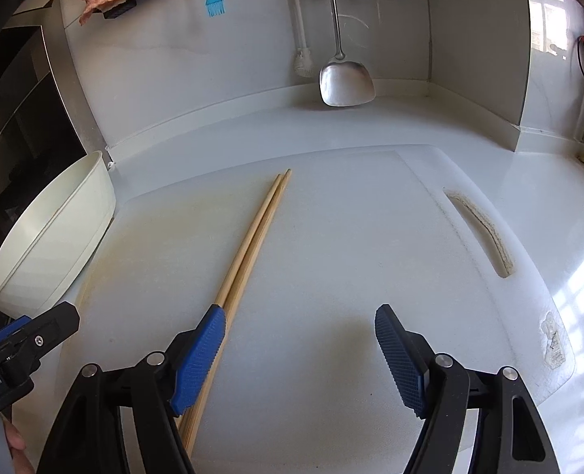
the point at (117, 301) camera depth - 16 centimeters
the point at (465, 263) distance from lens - 13 centimeters
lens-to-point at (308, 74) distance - 39 centimeters
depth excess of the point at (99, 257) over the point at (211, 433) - 11 centimeters
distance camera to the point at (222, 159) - 30 centimeters
